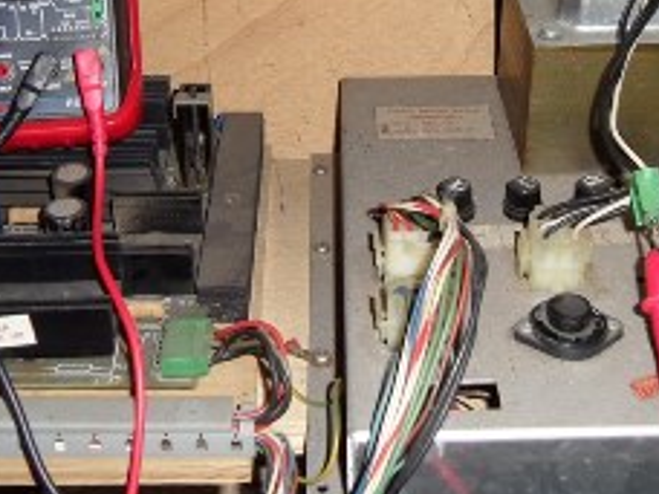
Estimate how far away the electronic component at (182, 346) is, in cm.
39.9
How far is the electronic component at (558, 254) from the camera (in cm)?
38.5
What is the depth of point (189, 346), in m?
0.39
